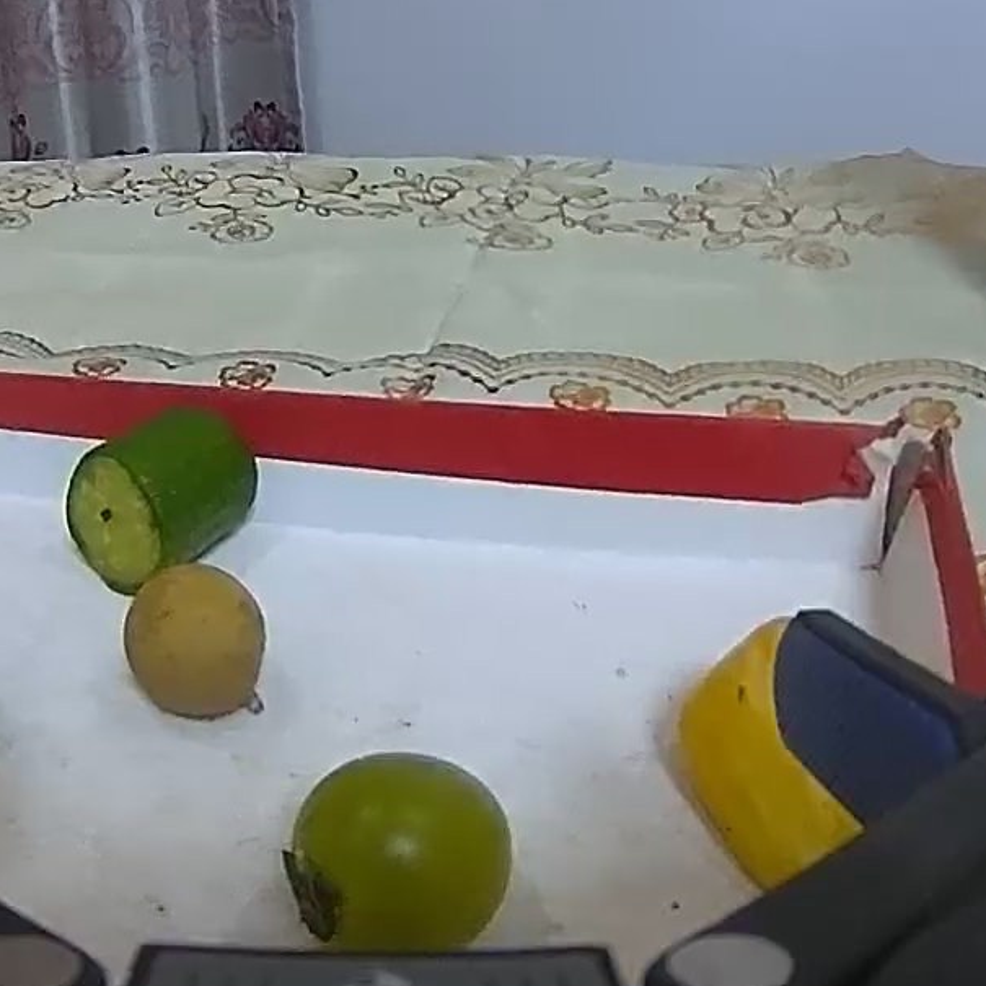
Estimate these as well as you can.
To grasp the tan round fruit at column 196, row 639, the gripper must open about 28 mm.
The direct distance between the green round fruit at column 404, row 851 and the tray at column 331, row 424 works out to 137 mm.
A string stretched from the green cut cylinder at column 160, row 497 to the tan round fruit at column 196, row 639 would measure 50 mm.
